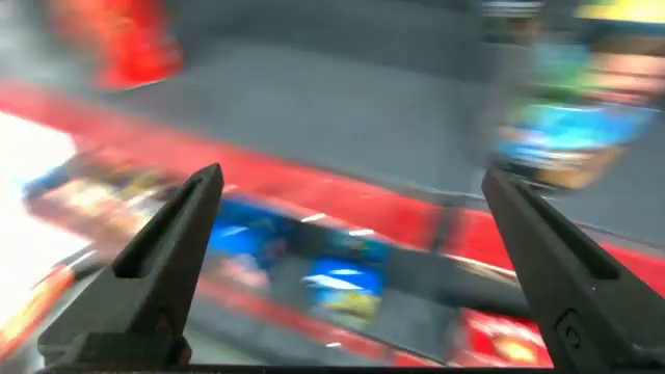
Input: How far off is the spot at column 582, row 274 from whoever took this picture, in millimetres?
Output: 79 millimetres
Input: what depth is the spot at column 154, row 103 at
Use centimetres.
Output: 31.2 centimetres
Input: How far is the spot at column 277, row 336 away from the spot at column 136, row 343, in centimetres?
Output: 58.5 centimetres
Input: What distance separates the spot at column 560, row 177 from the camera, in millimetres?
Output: 214 millimetres
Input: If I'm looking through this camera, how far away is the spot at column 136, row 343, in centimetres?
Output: 6.2 centimetres
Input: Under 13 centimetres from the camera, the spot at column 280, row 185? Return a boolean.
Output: false
